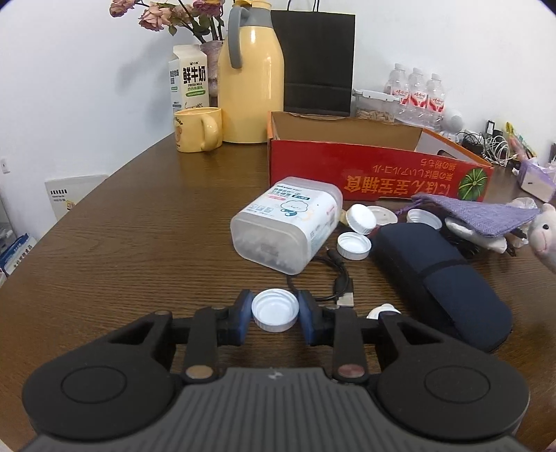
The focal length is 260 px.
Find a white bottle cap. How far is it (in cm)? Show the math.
Pixel: (361, 220)
Endpoints: (349, 208), (371, 230)
Size in the image = √((371 - 349)² + (230 - 208)²) = 31 px
True size ≈ 2.8 cm
Distance from the camera = focal length · true size / size in the image = 260 · 2.8 / 31 = 23.5 cm
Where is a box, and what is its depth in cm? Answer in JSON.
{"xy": [369, 159], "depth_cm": 27.1}
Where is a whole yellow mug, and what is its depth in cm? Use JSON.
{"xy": [197, 127], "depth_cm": 43.3}
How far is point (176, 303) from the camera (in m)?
0.172
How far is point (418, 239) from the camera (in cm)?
19.2
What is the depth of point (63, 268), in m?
0.190
